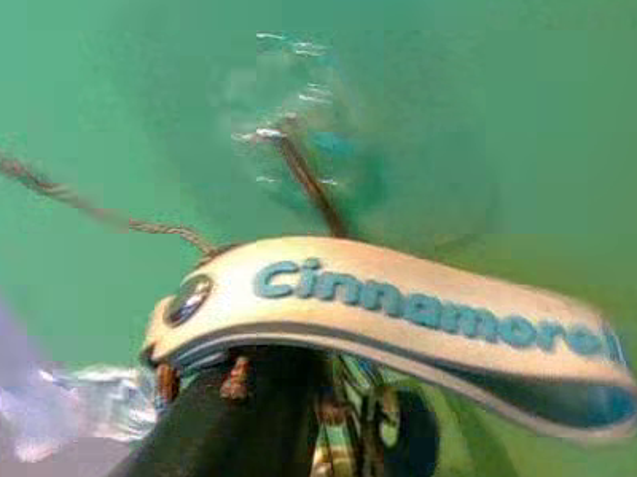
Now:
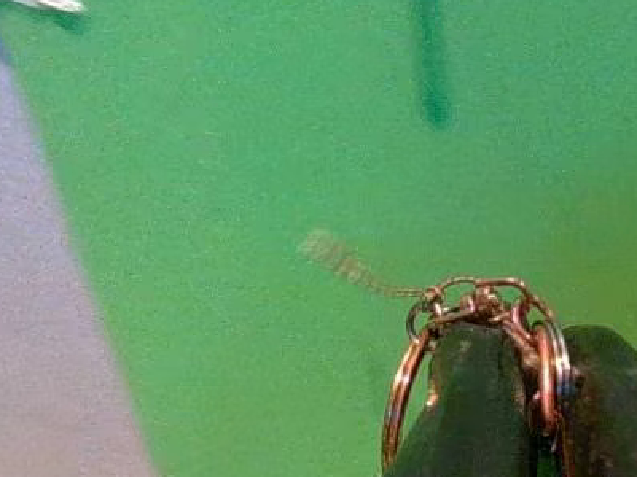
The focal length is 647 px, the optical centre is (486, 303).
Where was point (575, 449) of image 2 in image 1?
on the gripper
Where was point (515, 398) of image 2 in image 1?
on the gripper
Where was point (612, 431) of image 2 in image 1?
on the gripper
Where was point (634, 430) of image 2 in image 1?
on the gripper
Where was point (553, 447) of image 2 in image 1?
on the gripper
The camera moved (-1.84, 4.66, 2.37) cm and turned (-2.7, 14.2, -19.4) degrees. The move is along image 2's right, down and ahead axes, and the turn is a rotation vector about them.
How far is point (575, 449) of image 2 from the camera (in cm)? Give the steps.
Same point in image 1: it moves with the camera, so can't triangulate
Depth by eye ≈ 7.2 cm
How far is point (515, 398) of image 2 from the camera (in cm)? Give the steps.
Same point in image 1: it moves with the camera, so can't triangulate
Depth by eye ≈ 7.7 cm
